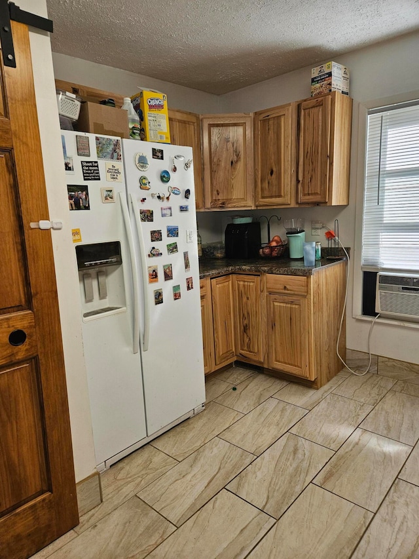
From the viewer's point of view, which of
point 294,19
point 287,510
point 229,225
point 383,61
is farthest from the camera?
point 229,225

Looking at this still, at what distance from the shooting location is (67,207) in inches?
64.1

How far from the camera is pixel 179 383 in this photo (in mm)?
2389

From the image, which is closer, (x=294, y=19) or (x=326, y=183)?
(x=294, y=19)

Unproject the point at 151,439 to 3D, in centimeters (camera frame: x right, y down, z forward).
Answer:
(-35, 97, 228)

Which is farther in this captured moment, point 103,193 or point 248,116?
point 248,116

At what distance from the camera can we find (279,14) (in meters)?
2.19

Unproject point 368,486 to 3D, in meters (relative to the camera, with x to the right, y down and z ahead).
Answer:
(0.78, 1.02, 1.85)

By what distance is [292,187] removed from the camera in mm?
2998

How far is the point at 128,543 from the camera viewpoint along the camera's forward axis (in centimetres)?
160

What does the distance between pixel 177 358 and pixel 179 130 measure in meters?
1.78

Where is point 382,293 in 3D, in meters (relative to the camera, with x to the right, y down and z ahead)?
(1.34, 0.11, 2.92)

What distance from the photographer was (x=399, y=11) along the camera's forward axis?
2.22 metres

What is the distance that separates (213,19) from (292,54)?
33.3 inches

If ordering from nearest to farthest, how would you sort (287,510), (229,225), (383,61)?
(287,510) < (383,61) < (229,225)

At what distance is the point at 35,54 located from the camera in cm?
147

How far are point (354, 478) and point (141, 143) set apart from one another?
6.78 ft

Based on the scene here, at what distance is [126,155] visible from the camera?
6.48ft

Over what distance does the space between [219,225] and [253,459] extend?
91.6 inches

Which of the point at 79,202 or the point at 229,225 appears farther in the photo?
the point at 229,225

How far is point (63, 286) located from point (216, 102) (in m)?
2.84

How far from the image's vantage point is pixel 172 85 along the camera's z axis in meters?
3.31

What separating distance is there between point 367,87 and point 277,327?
6.30 ft
